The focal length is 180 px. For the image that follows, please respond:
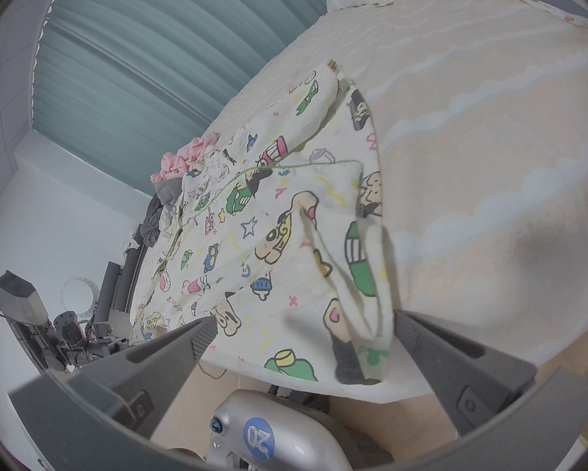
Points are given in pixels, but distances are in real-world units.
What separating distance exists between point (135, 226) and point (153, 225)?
1.96 metres

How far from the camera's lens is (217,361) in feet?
0.56

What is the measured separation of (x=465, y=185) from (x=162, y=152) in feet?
8.03

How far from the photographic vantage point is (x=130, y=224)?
200.0 cm

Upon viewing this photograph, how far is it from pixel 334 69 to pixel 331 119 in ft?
0.36

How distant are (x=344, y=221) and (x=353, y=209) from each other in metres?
0.01

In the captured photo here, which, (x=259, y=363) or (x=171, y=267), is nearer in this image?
(x=259, y=363)

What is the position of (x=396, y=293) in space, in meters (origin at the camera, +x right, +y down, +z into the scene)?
(0.051, 0.029, 0.081)

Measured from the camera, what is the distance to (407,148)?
10.2 centimetres

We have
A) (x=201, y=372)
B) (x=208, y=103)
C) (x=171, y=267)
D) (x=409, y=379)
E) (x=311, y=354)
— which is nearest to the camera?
(x=409, y=379)

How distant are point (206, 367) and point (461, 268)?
1224mm

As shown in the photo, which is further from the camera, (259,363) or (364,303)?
(259,363)

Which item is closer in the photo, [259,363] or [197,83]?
[259,363]

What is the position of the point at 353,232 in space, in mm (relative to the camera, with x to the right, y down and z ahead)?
(32, -1, 96)

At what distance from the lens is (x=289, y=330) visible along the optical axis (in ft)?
0.37

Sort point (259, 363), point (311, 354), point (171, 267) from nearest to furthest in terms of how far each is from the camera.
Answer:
point (311, 354), point (259, 363), point (171, 267)

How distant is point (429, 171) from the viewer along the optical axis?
0.288ft

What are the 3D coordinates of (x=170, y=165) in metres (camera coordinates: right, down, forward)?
(-0.482, -0.267, 0.600)

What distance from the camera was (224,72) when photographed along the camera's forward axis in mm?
1128

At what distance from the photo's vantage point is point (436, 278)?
0.07 m

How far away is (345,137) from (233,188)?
15.4cm

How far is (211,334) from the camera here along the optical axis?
91 mm

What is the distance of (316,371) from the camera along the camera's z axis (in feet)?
0.30
